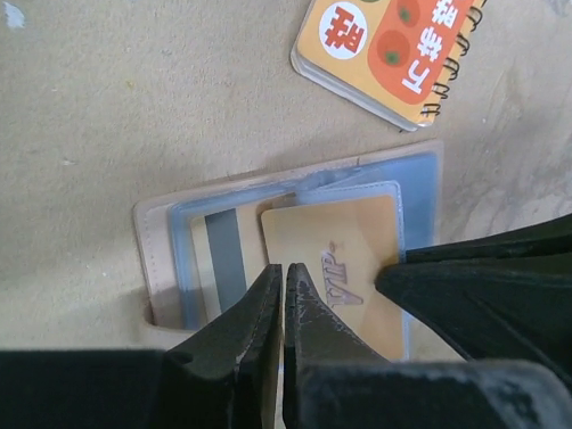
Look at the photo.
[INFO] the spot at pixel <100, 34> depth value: 14.5cm
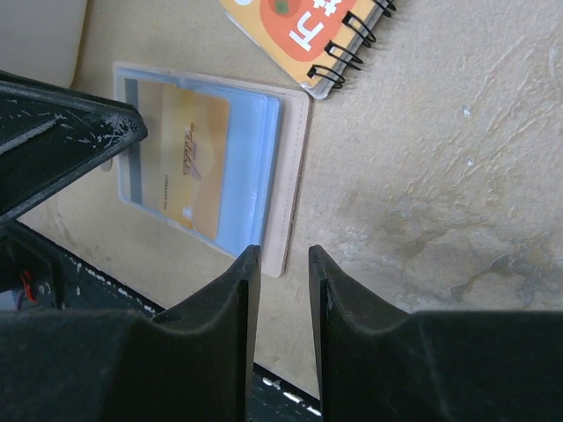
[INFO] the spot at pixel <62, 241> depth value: 36.3cm
